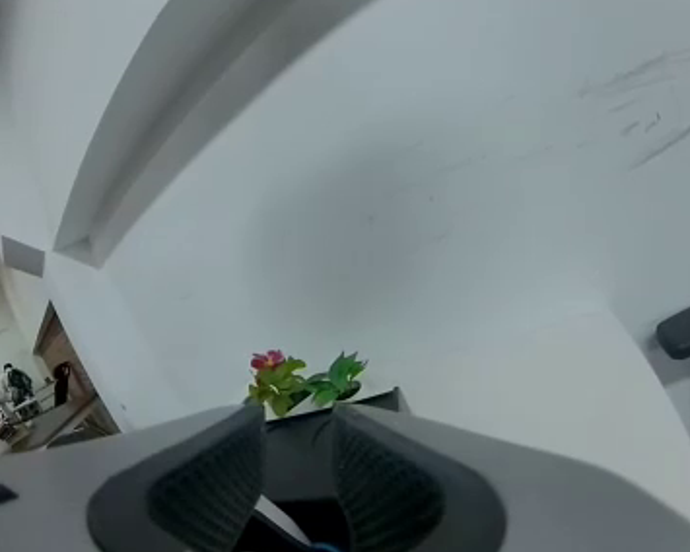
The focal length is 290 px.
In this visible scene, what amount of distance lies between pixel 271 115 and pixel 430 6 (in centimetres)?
30.2

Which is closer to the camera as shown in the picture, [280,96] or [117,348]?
[280,96]

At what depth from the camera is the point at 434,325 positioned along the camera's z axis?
0.490 metres

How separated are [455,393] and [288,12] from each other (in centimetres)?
71.4

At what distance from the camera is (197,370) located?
2.769 feet

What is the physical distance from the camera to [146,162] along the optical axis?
0.609m

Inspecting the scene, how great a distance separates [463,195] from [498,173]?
0.056 m

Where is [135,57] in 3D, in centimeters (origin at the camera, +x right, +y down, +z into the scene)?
(-33.6, -36.8, 33.8)

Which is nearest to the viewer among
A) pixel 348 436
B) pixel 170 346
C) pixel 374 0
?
pixel 348 436

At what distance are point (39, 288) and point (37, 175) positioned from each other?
118.2cm

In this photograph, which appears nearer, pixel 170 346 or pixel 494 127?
pixel 494 127

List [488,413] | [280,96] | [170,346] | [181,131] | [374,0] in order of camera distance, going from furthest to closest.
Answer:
[170,346] > [181,131] > [488,413] > [280,96] > [374,0]

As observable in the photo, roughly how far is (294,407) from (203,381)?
59.3 cm

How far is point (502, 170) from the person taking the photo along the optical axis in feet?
1.220

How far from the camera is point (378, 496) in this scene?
0.270 feet

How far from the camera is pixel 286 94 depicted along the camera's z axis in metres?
0.432

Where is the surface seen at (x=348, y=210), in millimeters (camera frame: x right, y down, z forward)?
(8, -106, 474)

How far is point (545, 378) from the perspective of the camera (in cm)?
44.0

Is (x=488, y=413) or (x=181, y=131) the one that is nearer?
(x=488, y=413)

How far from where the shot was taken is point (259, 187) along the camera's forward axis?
518 millimetres

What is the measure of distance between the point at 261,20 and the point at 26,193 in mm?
1121

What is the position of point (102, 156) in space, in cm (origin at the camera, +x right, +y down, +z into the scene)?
(-57.8, -29.1, 52.9)

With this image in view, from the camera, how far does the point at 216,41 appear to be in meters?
0.421
